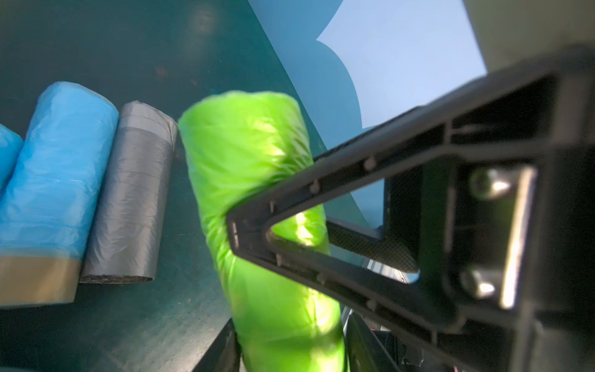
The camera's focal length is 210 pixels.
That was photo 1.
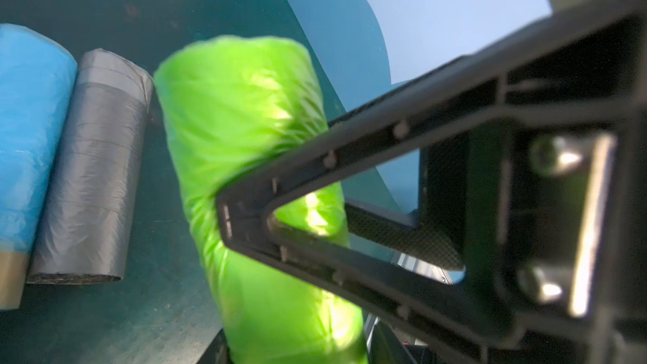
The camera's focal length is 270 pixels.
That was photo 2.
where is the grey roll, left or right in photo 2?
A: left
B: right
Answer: A
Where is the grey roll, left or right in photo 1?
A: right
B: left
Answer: B
